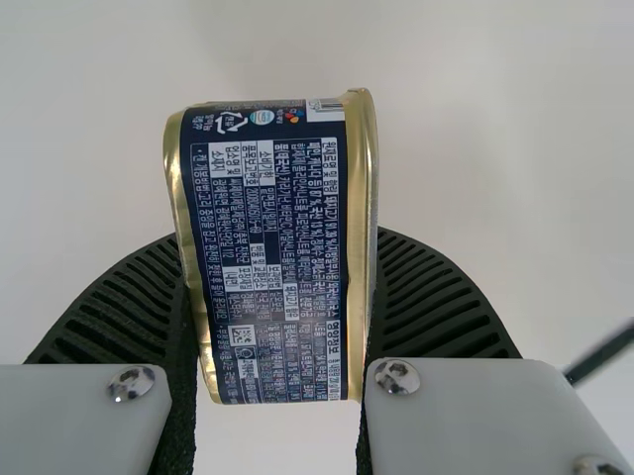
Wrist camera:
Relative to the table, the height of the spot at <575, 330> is 0cm.
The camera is 23cm above the table.
